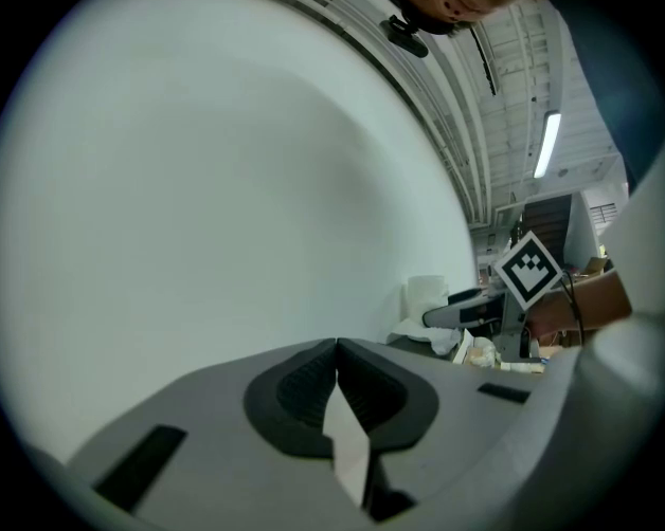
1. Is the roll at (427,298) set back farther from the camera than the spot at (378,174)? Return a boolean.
false
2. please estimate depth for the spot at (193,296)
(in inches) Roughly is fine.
3
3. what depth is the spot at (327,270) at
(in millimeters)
167
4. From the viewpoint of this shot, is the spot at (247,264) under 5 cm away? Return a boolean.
false
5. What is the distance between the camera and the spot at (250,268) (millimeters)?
117
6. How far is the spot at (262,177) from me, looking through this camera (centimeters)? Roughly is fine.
13
